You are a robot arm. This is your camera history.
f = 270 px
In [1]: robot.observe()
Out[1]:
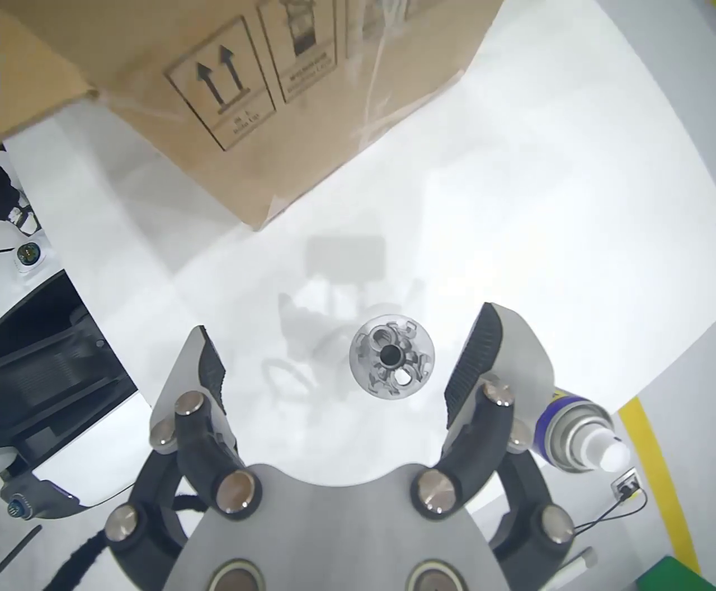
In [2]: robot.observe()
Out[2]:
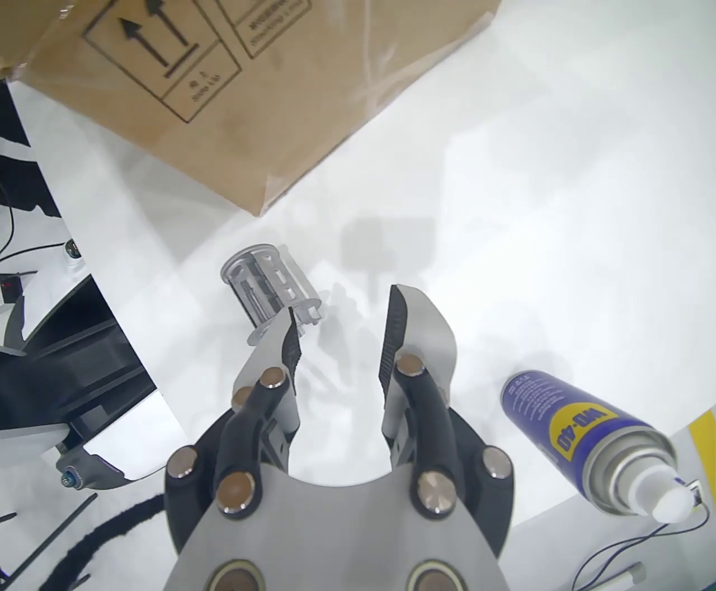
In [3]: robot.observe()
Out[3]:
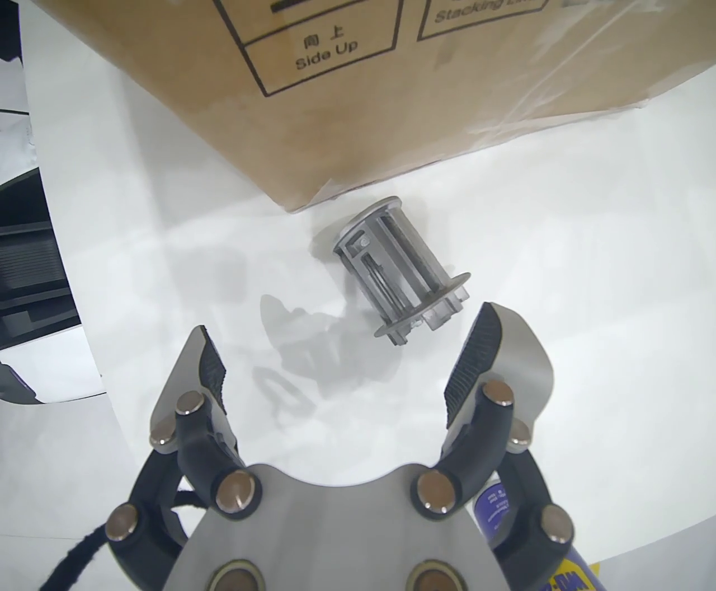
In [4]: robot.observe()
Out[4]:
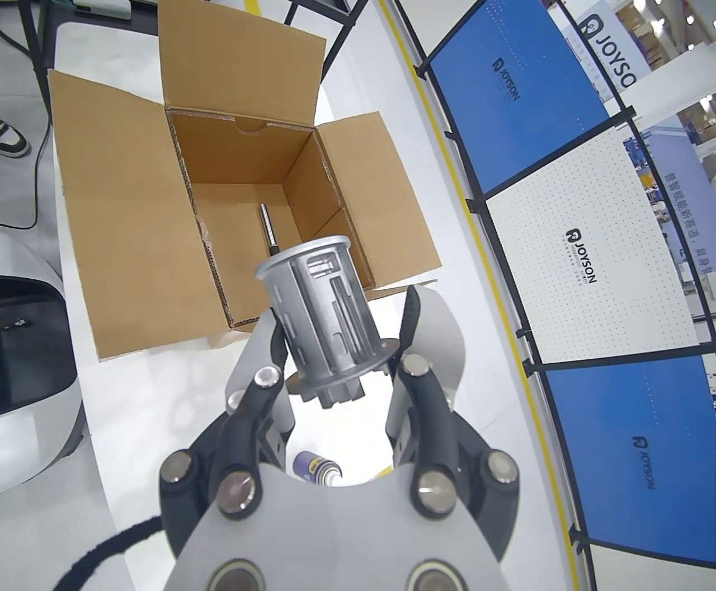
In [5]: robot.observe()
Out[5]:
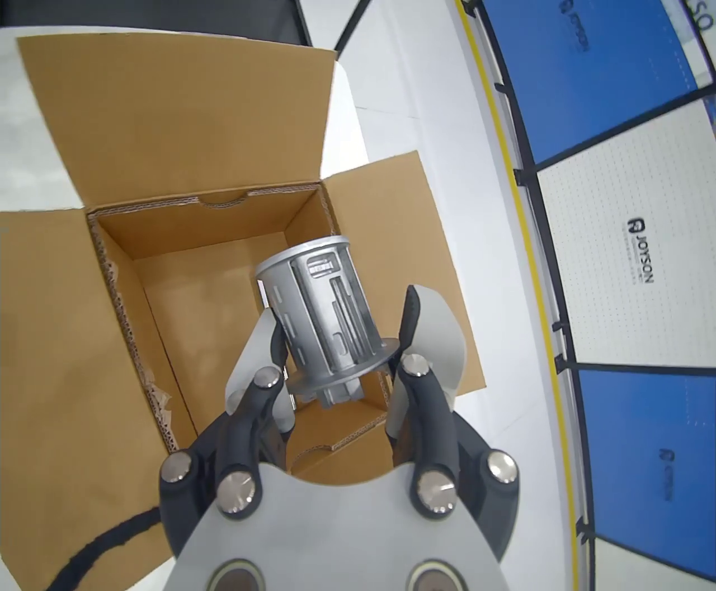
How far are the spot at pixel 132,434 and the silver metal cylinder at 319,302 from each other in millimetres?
222
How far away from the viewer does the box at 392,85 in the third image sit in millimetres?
72
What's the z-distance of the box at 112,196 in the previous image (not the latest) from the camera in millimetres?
254
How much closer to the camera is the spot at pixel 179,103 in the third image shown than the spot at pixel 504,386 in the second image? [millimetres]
146
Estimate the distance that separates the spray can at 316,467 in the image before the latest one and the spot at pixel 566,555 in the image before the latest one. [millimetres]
2910
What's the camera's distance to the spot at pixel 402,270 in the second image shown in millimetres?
208
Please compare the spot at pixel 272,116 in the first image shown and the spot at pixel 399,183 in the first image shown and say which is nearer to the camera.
spot at pixel 272,116 in the first image shown
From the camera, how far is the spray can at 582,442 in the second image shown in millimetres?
120
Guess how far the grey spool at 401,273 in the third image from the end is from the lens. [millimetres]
136
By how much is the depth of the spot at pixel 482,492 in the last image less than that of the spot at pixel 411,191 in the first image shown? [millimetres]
175
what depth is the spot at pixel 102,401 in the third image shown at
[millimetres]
853
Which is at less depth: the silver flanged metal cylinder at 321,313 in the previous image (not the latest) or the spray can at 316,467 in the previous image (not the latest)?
silver flanged metal cylinder
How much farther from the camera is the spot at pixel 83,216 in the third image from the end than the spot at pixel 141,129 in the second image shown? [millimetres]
74
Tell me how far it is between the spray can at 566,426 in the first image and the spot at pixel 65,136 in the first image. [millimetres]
471
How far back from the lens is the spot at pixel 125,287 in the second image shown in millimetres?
244
